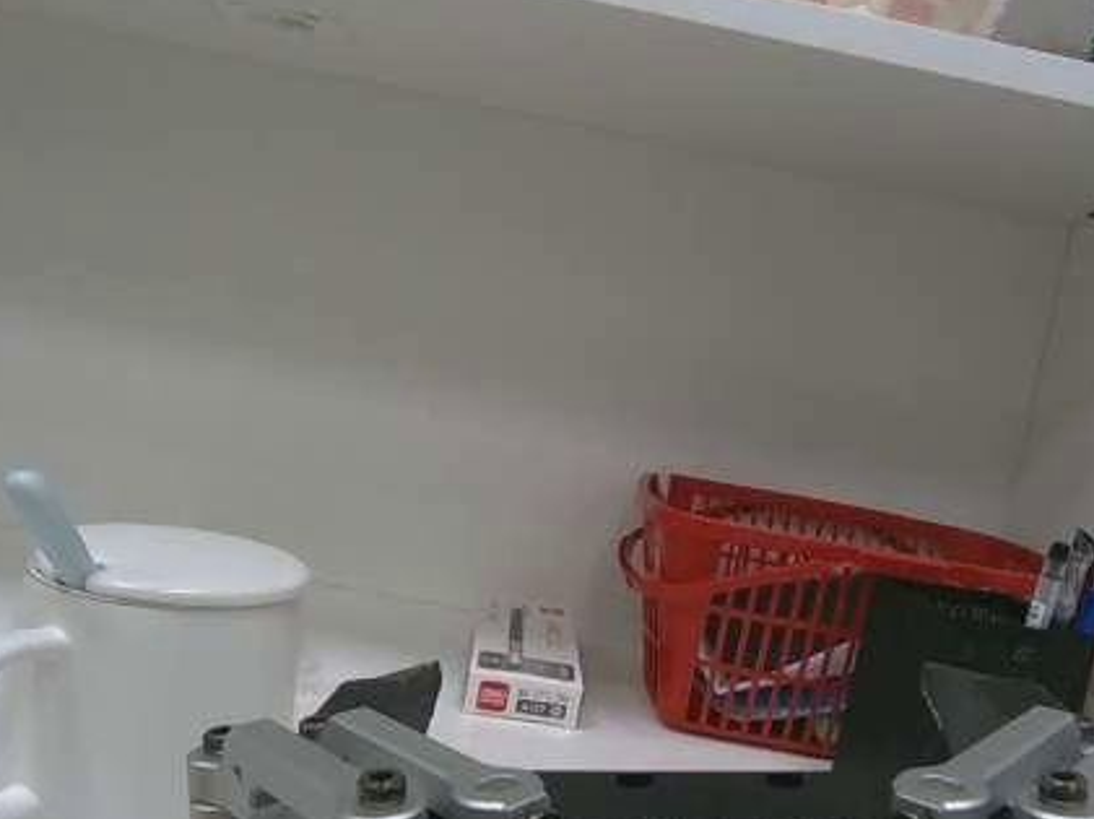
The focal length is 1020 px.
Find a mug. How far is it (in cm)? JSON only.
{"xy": [107, 677], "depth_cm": 29.2}
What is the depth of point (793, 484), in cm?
68.0
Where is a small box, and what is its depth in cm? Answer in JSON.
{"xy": [523, 664], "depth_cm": 51.9}
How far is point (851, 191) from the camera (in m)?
0.665
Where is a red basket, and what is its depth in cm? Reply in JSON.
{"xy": [754, 578], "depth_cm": 49.6}
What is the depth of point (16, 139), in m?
0.644
